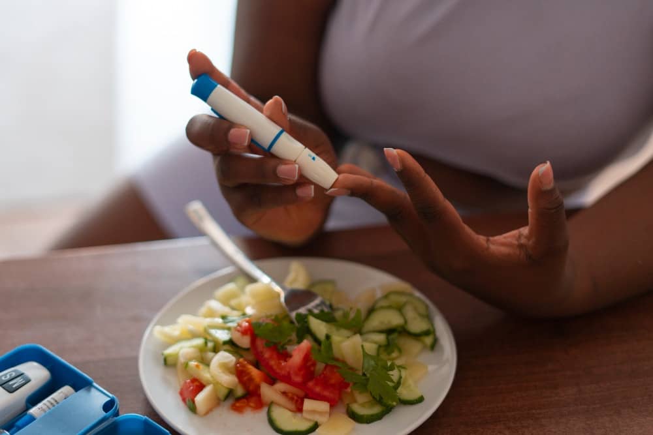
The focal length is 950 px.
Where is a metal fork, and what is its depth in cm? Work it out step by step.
Position in the image: (249, 268)
Edge pixels: (185, 208), (330, 310)
Size in pixels = √((330 - 185)² + (310 - 208)²) = 177 px
Actual size ≈ 12.5 cm
Distance from the camera = focal length · actual size / size in pixels = 950 · 12.5 / 177 = 67.1 cm
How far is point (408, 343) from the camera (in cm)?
60.1
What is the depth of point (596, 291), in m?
0.63
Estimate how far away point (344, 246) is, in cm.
72.7
